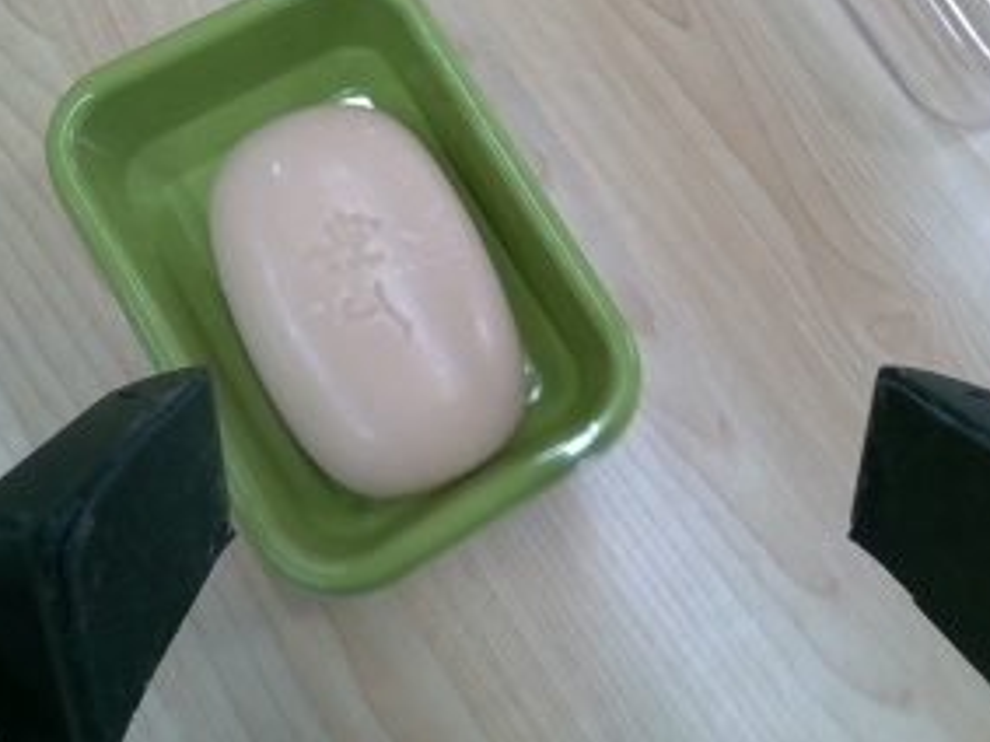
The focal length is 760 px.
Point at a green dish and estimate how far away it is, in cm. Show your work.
Position in the image: (334, 40)
Edge pixels: (210, 17), (486, 524)
Apparent size = √((486 - 210)² + (524 - 17)²) = 577 px
Real size ≈ 12.9 cm
Distance from the camera = focal length × real size / apparent size = 760 × 12.9 / 577 = 17.0 cm
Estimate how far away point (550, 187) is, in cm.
20.7
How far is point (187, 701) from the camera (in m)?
0.180
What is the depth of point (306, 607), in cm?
18.5
